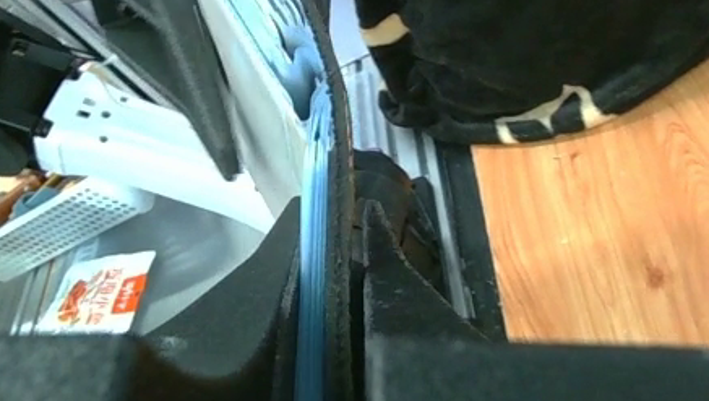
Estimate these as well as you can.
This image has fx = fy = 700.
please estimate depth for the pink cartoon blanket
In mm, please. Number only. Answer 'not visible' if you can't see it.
not visible
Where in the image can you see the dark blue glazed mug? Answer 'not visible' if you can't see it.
not visible
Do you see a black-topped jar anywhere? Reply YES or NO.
NO.
